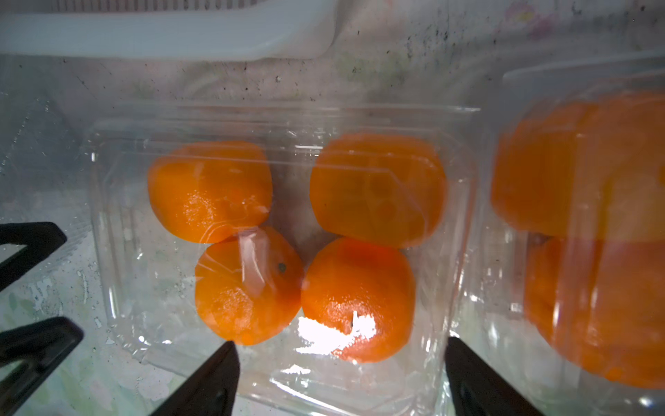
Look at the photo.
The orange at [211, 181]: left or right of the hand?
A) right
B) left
B)
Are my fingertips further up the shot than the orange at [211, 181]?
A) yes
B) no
B)
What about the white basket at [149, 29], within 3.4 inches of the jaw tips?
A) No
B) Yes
A)
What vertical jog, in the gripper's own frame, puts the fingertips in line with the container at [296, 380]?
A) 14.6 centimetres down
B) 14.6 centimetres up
A)
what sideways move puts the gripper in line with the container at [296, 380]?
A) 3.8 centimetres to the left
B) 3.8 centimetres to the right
A)
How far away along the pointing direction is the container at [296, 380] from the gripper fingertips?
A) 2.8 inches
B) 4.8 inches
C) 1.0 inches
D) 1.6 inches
A)
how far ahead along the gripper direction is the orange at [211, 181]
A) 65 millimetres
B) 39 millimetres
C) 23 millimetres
A)
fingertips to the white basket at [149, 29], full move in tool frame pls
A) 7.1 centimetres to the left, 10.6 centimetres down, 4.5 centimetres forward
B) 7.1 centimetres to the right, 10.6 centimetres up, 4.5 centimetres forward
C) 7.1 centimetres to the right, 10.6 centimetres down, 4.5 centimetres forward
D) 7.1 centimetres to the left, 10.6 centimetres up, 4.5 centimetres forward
D)
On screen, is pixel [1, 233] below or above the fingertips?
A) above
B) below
A)
